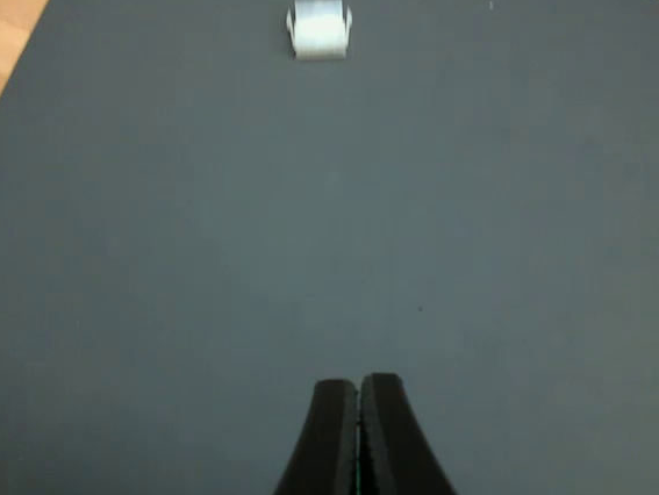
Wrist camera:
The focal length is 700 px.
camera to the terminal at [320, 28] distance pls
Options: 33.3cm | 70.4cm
33.3cm
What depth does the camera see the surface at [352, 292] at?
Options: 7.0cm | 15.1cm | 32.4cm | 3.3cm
32.4cm
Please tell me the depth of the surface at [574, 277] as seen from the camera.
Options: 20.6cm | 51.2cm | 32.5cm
32.5cm
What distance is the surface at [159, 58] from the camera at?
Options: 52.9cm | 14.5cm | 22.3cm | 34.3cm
34.3cm
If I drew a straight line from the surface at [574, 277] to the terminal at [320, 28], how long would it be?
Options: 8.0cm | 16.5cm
16.5cm
